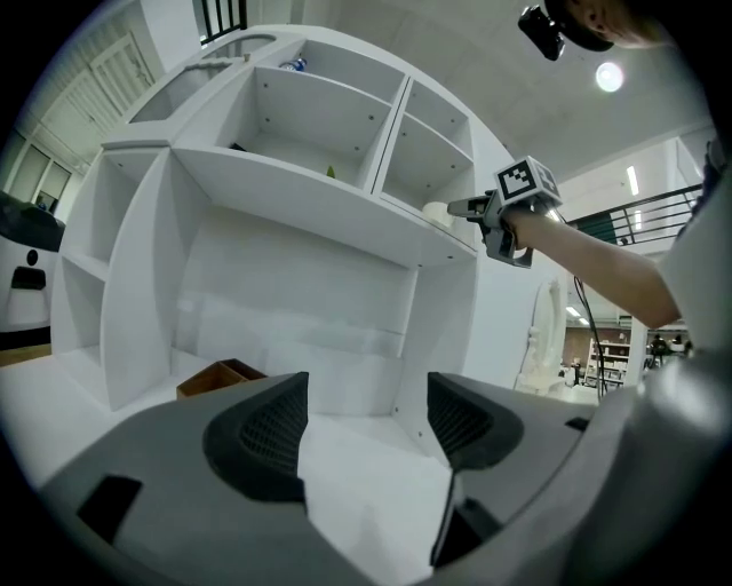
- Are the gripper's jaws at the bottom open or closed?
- Open
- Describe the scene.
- A large white shelving unit, mostly empty, fills the middle of a bright indoor space. On the right, a person reaches toward a shelf with a gripper that has a black-and-white marker cube on it. Another gripper's dark jaws are at the bottom, and a brown wooden box sits on the white surface behind them.
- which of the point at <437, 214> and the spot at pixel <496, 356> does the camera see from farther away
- the spot at pixel <496, 356>
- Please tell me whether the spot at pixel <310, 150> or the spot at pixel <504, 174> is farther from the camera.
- Looks like the spot at pixel <310, 150>.
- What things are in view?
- A white shelving unit, a brown wooden box, a person's arm with a marker-topped gripper, a white roundish object, a small green object, railings and ceiling lights.
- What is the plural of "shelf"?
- Shelves
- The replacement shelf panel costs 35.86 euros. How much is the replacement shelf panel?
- 35.86 euros
